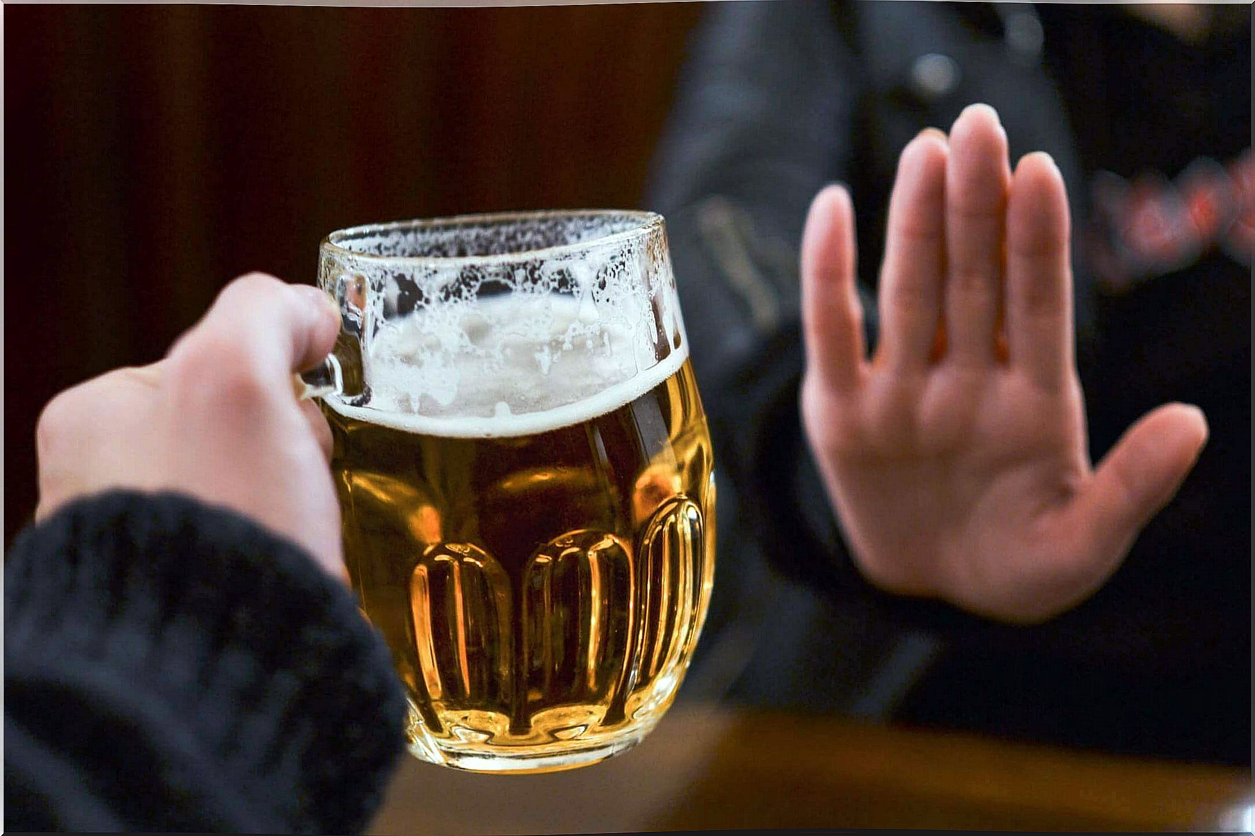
Q1. Could you tell me how far apart the beer mug at (522, 478) and the surface at (376, 455) really are?
Options: 7.8cm | 3.9cm | 15.7cm | 31.4cm
A1. 3.9cm

Q2. How far away does the beer mug at (522, 478) sit from the point where this was shot?
Options: 17.2cm | 77.9cm | 36.6cm
A2. 36.6cm

Q3. How far is the surface at (595, 564) to the surface at (361, 73)?
Options: 9.5cm | 23.3cm | 36.5cm | 14.8cm
A3. 23.3cm

